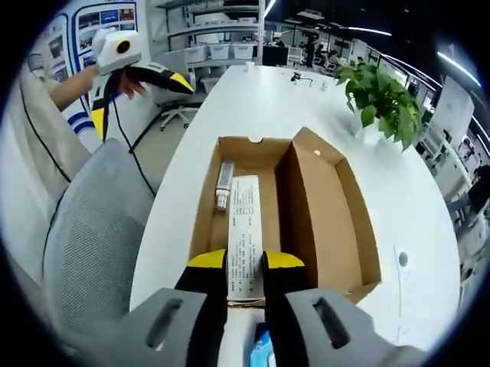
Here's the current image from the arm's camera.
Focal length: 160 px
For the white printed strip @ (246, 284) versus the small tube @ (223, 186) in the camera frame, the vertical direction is down.
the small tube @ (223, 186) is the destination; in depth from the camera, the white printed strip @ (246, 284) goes farther
